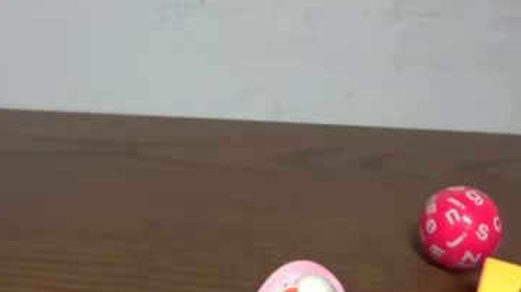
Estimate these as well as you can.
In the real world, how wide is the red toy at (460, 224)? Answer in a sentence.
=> The estimated width of the red toy at (460, 224) is 5.9 cm.
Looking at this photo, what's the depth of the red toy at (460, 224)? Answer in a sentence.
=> Seen from the camera, the red toy at (460, 224) lies at a depth of 34.5 cm.
